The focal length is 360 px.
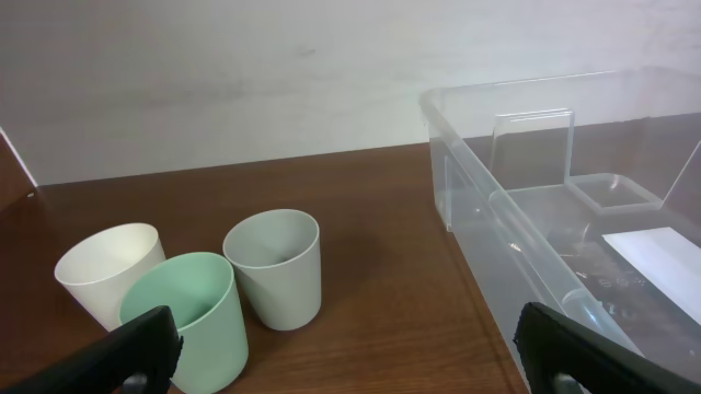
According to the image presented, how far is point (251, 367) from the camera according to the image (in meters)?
0.280

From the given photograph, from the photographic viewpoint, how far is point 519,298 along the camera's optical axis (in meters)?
0.216

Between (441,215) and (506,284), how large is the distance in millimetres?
187

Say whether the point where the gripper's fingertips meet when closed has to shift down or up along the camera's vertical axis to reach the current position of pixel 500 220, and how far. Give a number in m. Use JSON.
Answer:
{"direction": "up", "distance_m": 0.021}

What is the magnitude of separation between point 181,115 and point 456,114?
44.5cm

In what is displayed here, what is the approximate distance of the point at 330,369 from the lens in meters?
0.273

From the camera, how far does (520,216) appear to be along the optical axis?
188 millimetres

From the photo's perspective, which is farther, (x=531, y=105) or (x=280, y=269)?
(x=531, y=105)

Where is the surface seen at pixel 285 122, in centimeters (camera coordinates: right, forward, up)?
(-11.3, 60.2, 12.8)

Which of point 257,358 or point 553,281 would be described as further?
point 257,358

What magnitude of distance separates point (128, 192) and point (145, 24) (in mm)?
262

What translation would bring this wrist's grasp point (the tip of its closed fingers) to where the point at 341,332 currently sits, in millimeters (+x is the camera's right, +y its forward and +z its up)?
(-8, 205, -80)

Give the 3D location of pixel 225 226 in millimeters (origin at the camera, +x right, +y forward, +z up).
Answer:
(-165, 462, -37)

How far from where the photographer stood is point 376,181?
0.527 m

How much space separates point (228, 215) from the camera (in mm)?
486

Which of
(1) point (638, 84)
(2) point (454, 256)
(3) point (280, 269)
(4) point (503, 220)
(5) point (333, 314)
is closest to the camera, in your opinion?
(4) point (503, 220)

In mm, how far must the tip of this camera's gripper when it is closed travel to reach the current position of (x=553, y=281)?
108

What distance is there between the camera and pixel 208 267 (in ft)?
0.907

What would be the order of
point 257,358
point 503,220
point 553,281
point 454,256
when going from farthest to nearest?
point 454,256
point 257,358
point 503,220
point 553,281

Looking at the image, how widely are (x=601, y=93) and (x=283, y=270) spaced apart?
1.330 ft

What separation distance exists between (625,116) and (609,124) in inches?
0.72

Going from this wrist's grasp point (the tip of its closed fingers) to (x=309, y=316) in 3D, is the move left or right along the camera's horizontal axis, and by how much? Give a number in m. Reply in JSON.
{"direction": "left", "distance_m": 0.036}

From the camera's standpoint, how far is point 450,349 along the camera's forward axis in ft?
0.906

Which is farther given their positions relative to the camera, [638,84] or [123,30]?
[123,30]

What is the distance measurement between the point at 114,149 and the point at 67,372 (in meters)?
0.673

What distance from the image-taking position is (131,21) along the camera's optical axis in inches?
20.45

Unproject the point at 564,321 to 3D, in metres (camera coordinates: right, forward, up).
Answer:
(0.047, 0.079, -0.028)
